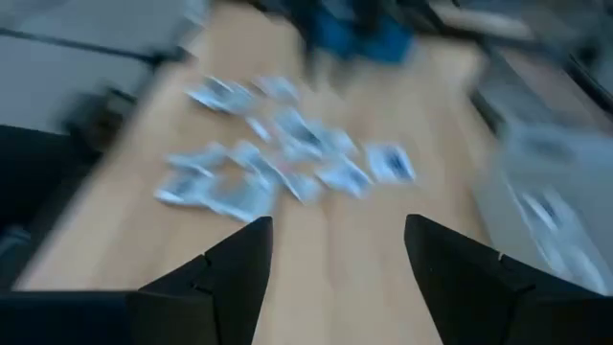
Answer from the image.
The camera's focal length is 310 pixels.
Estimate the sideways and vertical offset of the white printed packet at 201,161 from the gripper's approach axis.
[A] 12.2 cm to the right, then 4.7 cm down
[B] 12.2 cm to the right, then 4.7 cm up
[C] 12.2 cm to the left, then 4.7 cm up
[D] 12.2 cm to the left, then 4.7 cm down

D

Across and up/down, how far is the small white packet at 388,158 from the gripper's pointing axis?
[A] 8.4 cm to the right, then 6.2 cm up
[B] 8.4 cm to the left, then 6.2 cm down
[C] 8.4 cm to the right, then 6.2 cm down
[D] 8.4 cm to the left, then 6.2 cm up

C

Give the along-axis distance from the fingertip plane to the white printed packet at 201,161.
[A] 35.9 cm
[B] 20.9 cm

B

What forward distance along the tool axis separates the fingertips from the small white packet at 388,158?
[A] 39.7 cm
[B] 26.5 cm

B

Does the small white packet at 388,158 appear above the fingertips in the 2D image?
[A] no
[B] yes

B

